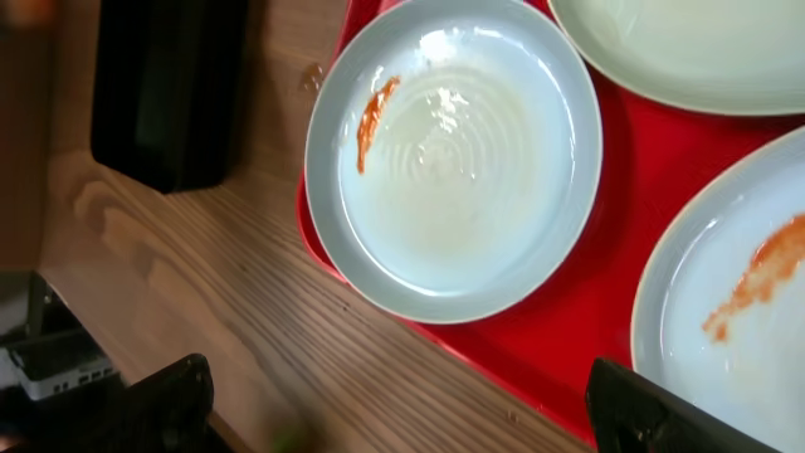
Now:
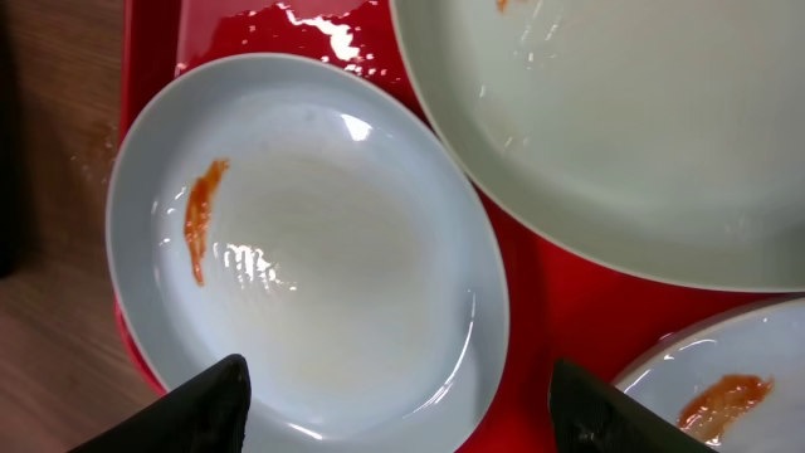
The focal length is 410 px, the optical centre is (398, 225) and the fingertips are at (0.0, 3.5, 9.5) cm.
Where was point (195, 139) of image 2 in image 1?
[380, 62]
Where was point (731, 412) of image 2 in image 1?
[800, 252]
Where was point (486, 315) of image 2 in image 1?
[580, 176]
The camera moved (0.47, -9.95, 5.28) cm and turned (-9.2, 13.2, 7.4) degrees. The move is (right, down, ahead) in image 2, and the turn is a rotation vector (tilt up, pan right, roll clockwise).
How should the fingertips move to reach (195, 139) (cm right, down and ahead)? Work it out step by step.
In image 1: (380, 62)
Lens distortion: small
With the camera's turn undone = (380, 62) rotated by (9.2, -13.2, -7.4) degrees = (248, -19)
Shift in y = -19 - 139 = -158 px
Pixels from centre = -19 - 225 = -244 px
Depth = (focal length × move down - pixels from centre × move ahead) / shift = (410 × (-9.95) - (-244) × 5.28) / (-158) = (-4079.5 - (-1288.32)) / (-158) = -2791.18 / (-158) = 17.7 cm
Right of the camera = (x - centre x) × depth / focal length = (195 - 398) × 17.7 / 410 = -8.8 cm
Down from the camera = (y - centre y) × depth / focal length = (139 - 225) × 17.7 / 410 = -3.7 cm
Offset = (right, down, depth) - fingertips = (-8.8, -3.7, 17.7) - (0.0, 3.5, 9.5) = (-8.8, -7.2, 8.2) cm
Would the fingertips close on that exact spot? no
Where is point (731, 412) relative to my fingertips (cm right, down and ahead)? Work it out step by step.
In image 1: (800, 252)
Lens distortion: small
With the camera's turn undone = (800, 252) rotated by (9.2, -13.2, -7.4) degrees = (646, 148)
Shift in y = 148 - 412 = -264 px
Pixels from centre = 148 - 225 = -77 px
Depth = (focal length × move down - pixels from centre × move ahead) / shift = (410 × (-9.95) - (-77) × 5.28) / (-264) = (-4079.5 - (-406.56)) / (-264) = -3672.94 / (-264) = 13.9 cm
Right of the camera = (x - centre x) × depth / focal length = (731 - 398) × 13.9 / 410 = 11.3 cm
Down from the camera = (y - centre y) × depth / focal length = (412 - 225) × 13.9 / 410 = 6.3 cm
Offset = (right, down, depth) - fingertips = (11.3, 6.3, 13.9) - (0.0, 3.5, 9.5) = (11.3, 2.8, 4.4) cm
Would the fingertips close on that exact spot? no
